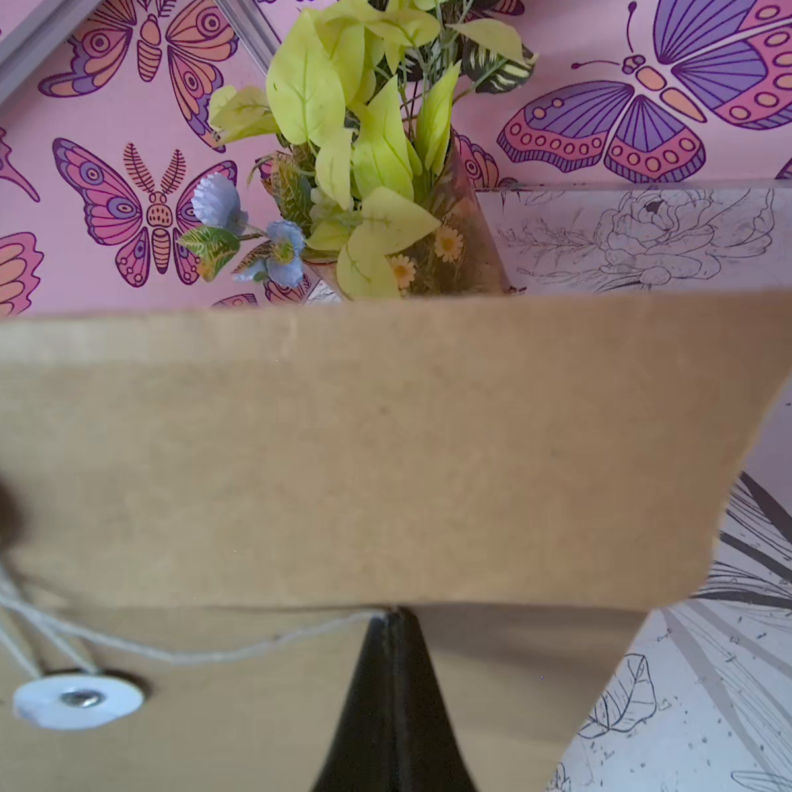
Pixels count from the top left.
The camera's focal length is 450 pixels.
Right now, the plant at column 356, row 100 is 0.346m from the gripper tips.
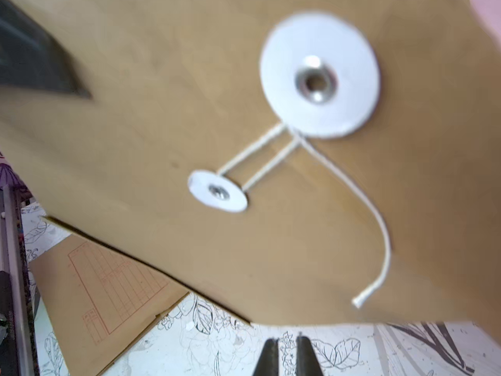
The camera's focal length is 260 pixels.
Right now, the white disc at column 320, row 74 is 0.086m from the gripper tips.
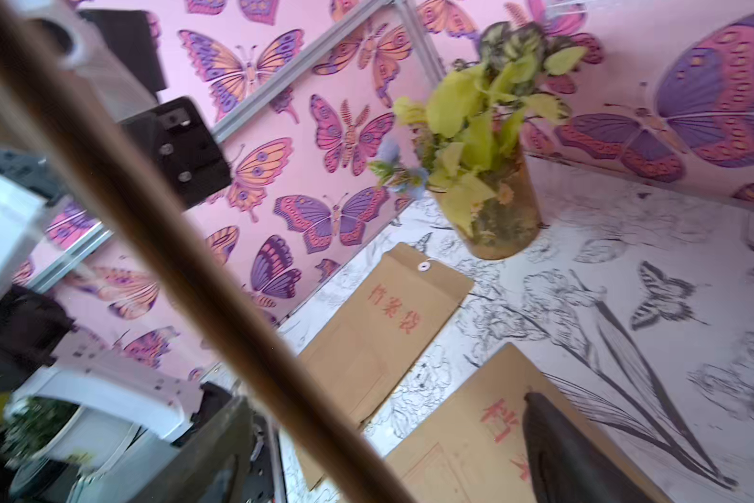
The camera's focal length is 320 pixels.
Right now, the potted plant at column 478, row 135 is 0.431m from the gripper tips.
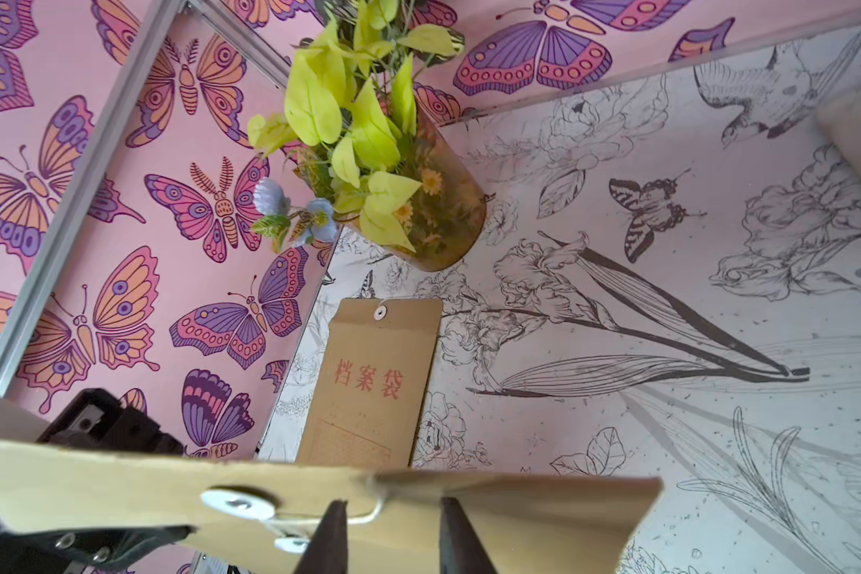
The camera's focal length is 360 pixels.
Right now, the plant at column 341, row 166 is 0.272m from the gripper tips.
